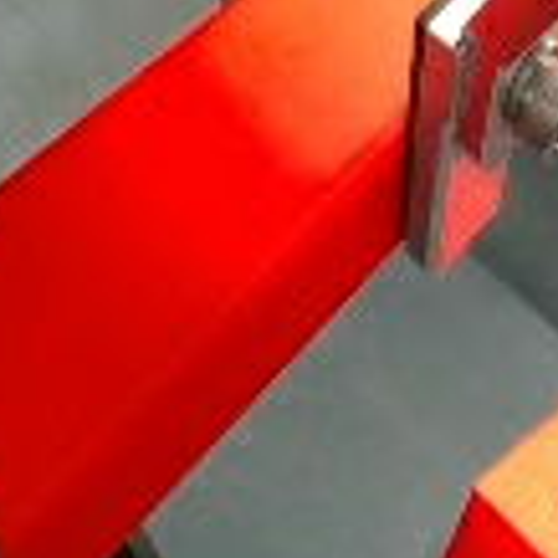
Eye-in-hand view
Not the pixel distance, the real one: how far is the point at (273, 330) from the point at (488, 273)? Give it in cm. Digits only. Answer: 51.3
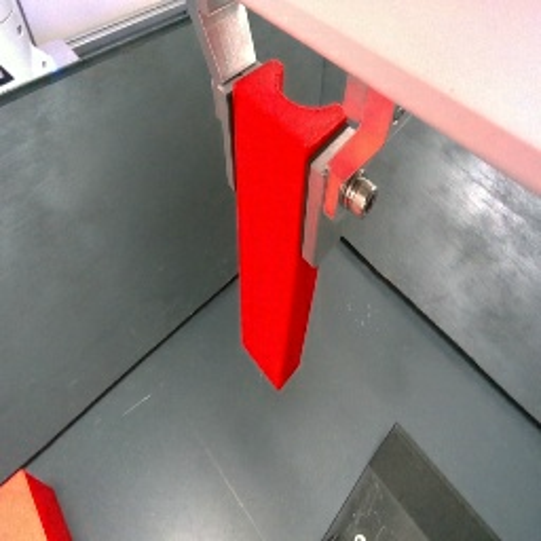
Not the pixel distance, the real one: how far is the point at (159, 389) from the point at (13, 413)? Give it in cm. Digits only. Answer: 12.2
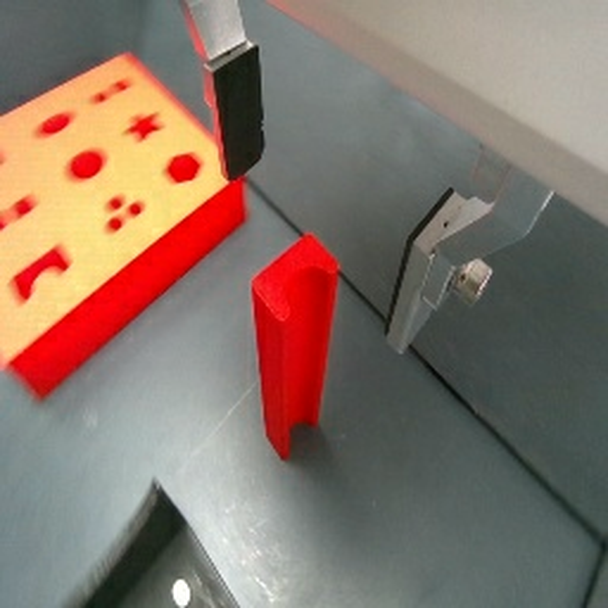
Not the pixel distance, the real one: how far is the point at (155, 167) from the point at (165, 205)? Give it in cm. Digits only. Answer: 4.3
